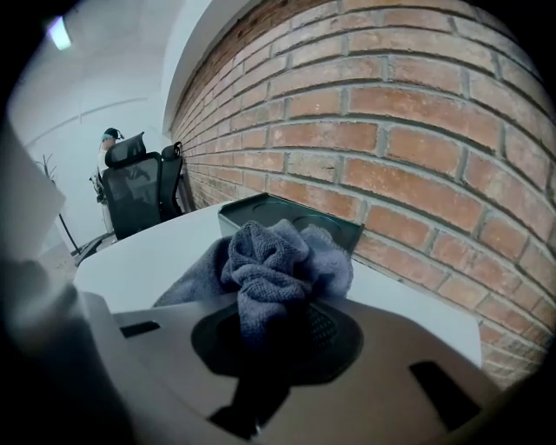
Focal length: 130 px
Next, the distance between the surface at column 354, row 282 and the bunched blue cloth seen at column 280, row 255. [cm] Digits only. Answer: 19.3
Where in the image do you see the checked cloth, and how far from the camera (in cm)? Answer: No checked cloth visible
